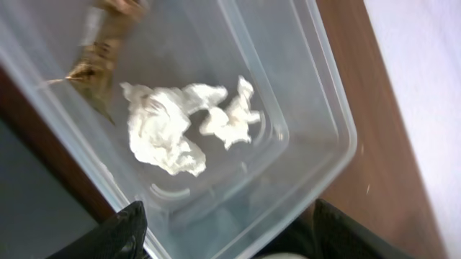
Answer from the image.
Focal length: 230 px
Q: Please determine whether the blurred brown scrap @ [97, 61] exceeds 0.4 metres in straight-line distance from the gripper's fingertips. Return a boolean.
A: false
Q: State whether the gripper appears to the left or right of the tub @ [316, 108] in the photo.
A: left
Q: Is the tissue @ [173, 126] outside the sphere of radius 0.05 metres centered on the gripper fingertips? Return a boolean.
A: true
Q: Judging by the image, which way, down or up, should the blurred brown scrap @ [97, 61] go to reach the tub @ [316, 108]?
A: down
